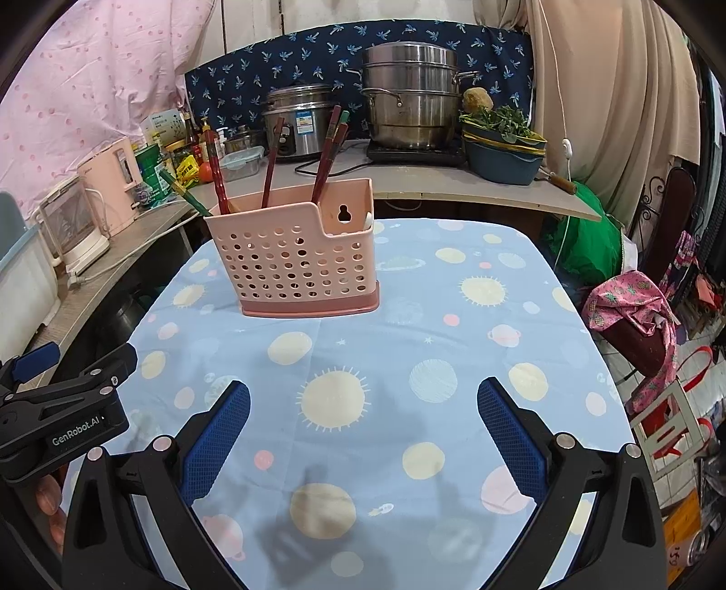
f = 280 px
distance to pixel (338, 162) minus distance to pixel (331, 474) (centimeters): 56.5
nearer the camera, pixel (258, 413) or pixel (322, 114): pixel (258, 413)
closer: pixel (570, 317) or pixel (441, 126): pixel (570, 317)
estimated depth of pixel (564, 233) (centimeters): 68.8
